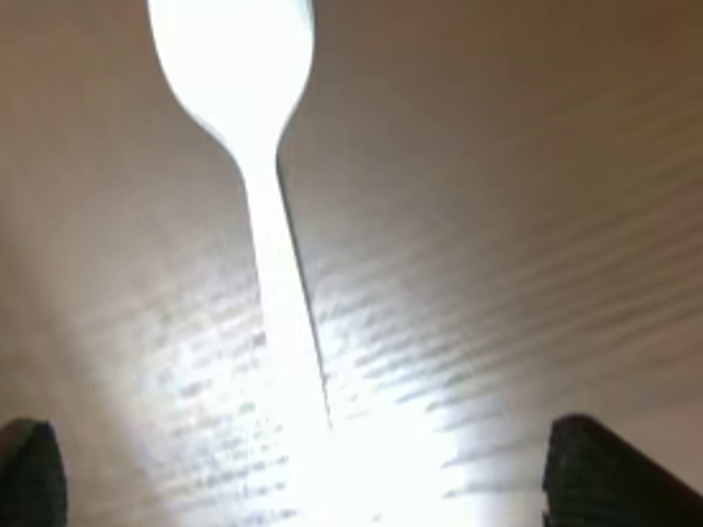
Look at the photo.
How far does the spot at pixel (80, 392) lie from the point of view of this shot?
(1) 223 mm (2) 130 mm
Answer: 1
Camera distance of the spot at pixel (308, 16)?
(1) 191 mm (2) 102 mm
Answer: 1
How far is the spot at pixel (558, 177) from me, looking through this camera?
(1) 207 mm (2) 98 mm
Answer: 1
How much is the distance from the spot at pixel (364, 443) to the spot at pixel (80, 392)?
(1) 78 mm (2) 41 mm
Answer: 1
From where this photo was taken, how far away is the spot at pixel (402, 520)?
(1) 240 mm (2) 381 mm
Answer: 1
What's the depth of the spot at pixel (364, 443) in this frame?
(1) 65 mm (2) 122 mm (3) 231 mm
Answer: 3
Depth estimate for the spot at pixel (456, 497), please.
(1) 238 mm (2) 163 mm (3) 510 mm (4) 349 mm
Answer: 1
